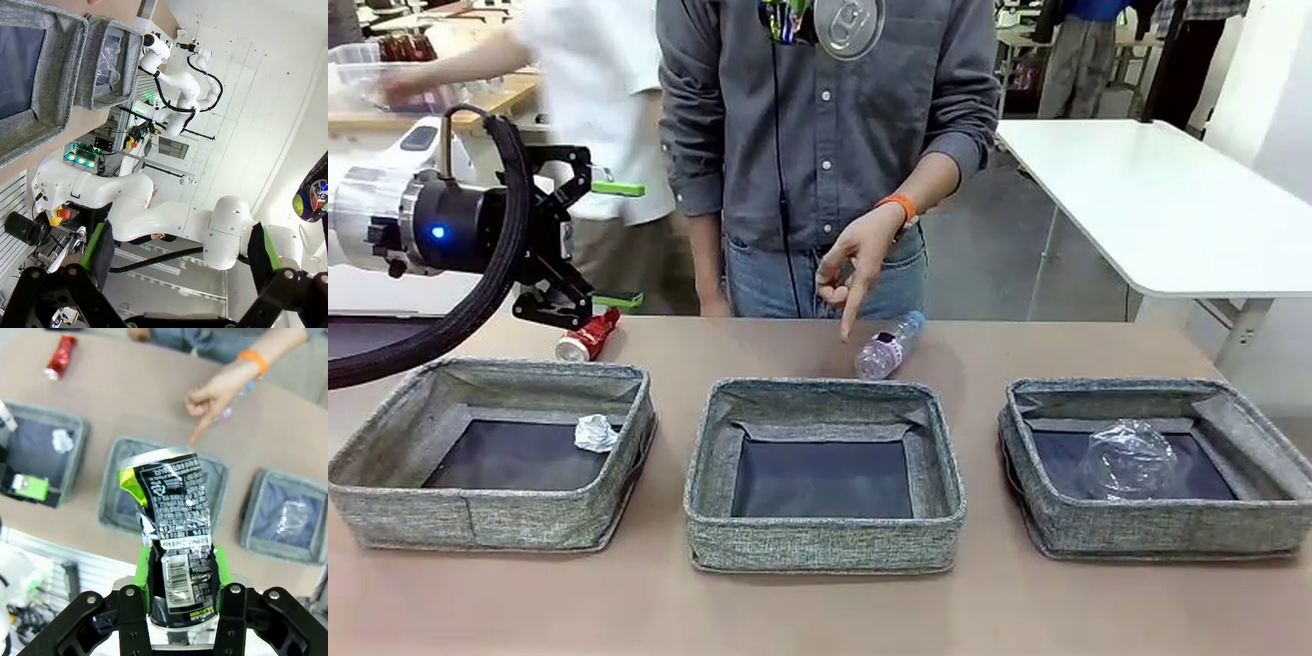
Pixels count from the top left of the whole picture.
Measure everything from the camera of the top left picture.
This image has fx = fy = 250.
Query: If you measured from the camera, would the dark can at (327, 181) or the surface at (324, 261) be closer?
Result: the dark can at (327, 181)
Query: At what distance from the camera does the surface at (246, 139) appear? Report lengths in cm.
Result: 355.7 centimetres
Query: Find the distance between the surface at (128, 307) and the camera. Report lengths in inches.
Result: 115.0 inches
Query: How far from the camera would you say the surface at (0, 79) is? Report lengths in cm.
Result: 31.5 centimetres
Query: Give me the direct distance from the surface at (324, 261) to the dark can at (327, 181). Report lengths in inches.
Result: 88.1 inches
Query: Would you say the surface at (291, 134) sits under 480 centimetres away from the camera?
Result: yes
